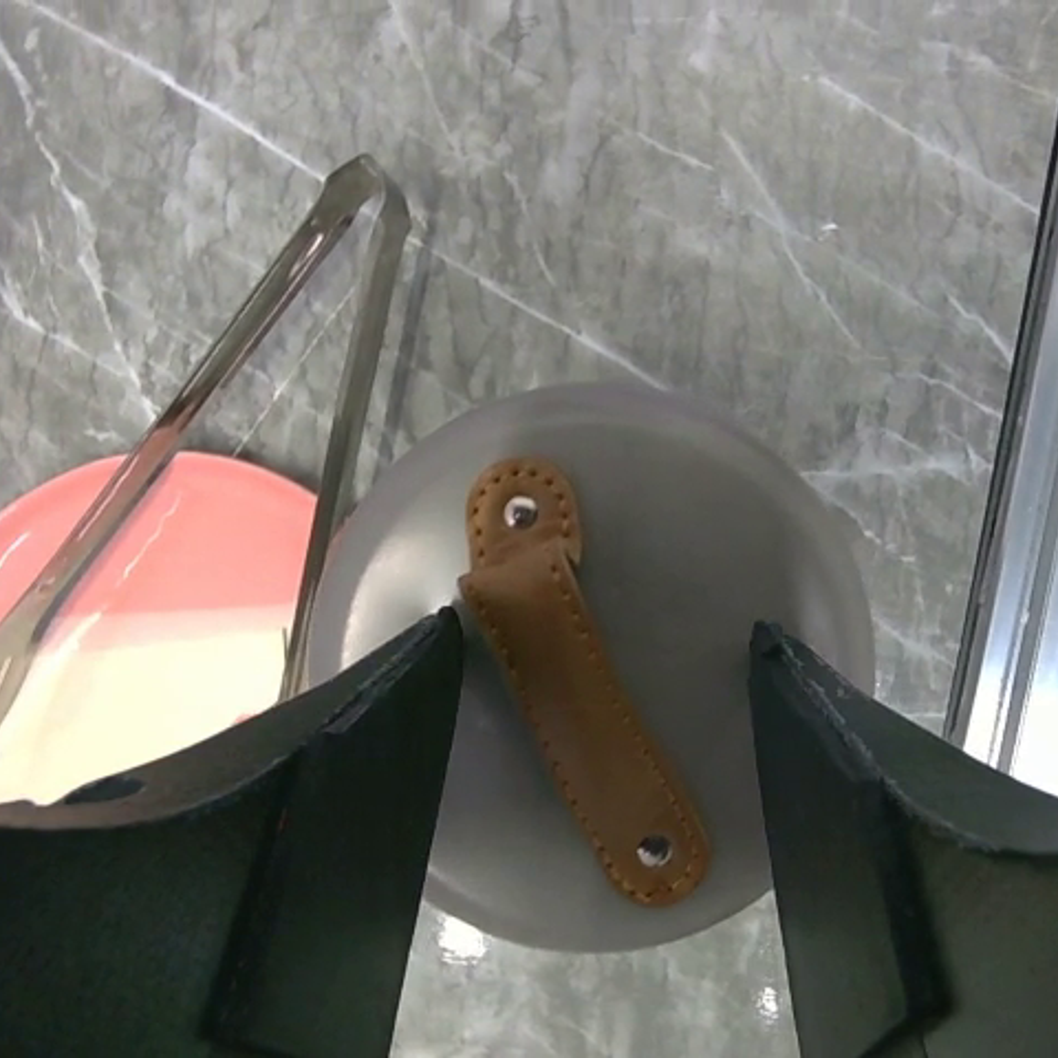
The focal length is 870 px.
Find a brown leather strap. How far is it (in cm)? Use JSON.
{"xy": [629, 803], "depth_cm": 14.8}
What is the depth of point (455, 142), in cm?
32.0
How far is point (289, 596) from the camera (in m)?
0.315
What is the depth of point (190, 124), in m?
0.326
